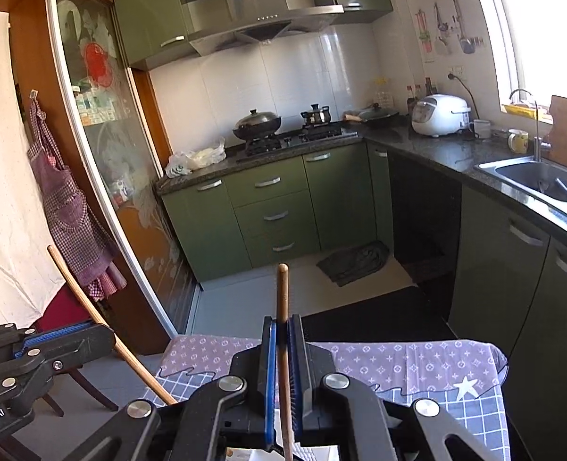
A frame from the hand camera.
how far away is the surface at (135, 299) from the camera in this shot
Give it in metres. Just the number.
1.27
From where this photo was taken, how far away is the surface at (230, 390) (metres)? Just the number.
0.07
Which is closest to the camera between the surface at (483, 285) and the surface at (153, 259)?
surface at (483, 285)
How far away does the surface at (450, 322) sit from the point where this was shot (metres)? Just the number.
1.11
In this photo, does the surface at (177, 314) lie less than 0.83 metres from the point the shot was taken from? Yes or no?
no
how far apart the surface at (153, 259) and the surface at (177, 314)
Give it in metres. Just the number.
0.33
What is the true 3D distance from the surface at (450, 322) to the surface at (230, 390) (metres)? Just the number.
1.34
